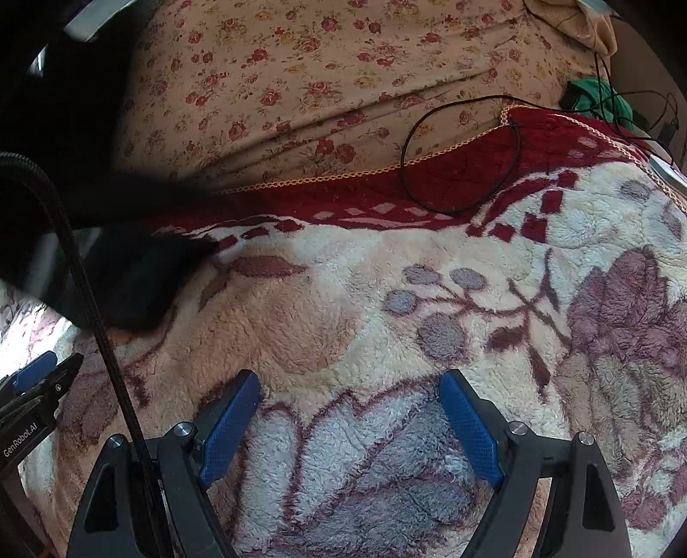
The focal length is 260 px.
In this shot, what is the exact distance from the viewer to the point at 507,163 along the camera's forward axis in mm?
204

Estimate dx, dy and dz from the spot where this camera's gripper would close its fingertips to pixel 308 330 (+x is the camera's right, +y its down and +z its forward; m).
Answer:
(-0.020, -0.024, 0.004)

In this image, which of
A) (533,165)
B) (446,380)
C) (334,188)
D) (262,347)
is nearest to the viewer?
(446,380)

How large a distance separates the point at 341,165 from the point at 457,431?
0.989ft

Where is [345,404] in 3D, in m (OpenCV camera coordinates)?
(0.000, 0.042, 0.106)

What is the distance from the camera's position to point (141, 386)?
0.345ft

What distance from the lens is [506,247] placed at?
0.605 feet

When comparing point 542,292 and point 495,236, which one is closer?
point 542,292

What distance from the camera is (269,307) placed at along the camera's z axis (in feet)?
0.468

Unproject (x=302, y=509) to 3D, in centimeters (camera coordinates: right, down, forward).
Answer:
(-1.5, 7.4, 7.4)

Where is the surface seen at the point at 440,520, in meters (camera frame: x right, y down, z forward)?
(0.035, 0.080, 0.070)

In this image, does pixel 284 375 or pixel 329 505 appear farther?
pixel 284 375

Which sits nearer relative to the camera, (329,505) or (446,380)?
(329,505)

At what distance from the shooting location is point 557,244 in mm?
152

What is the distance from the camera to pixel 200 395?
0.105m

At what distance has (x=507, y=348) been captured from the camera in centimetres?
12.3

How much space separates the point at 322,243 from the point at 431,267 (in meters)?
0.080

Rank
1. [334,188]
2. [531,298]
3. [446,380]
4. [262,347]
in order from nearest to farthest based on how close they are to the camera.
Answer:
[446,380], [262,347], [531,298], [334,188]

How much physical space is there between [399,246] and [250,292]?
10.7 cm

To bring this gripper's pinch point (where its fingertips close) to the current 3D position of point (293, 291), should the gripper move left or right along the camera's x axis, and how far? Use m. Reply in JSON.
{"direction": "left", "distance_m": 0.031}

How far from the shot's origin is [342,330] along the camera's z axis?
133 mm

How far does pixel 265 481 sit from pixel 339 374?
58mm

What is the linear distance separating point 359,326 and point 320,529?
0.097 m

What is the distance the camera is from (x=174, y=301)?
0.153 meters

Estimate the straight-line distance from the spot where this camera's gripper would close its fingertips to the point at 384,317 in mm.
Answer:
37

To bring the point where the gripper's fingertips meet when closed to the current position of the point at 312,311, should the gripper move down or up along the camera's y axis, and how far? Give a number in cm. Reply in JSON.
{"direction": "up", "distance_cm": 3.3}

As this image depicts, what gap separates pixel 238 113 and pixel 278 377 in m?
0.336
